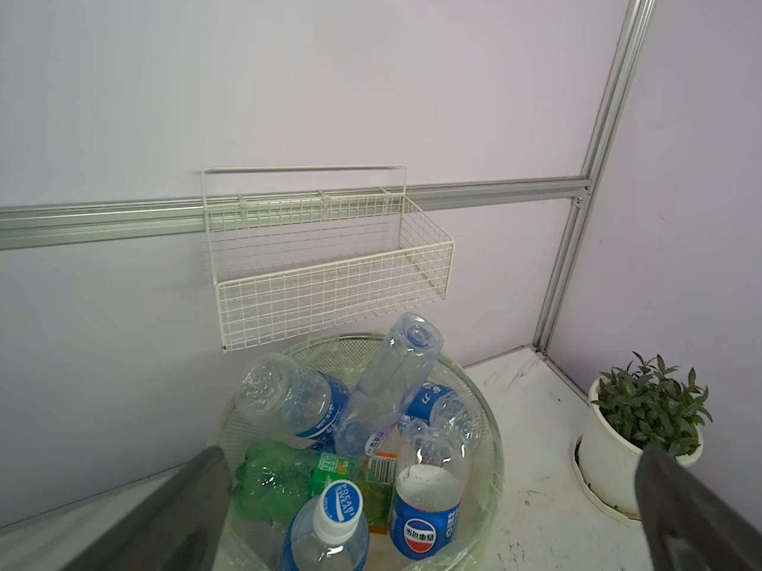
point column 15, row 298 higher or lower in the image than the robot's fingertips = higher
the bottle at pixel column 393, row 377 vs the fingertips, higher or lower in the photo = higher
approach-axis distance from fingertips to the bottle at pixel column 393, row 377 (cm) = 21.9
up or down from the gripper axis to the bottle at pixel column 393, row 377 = down
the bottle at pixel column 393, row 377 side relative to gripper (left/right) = left
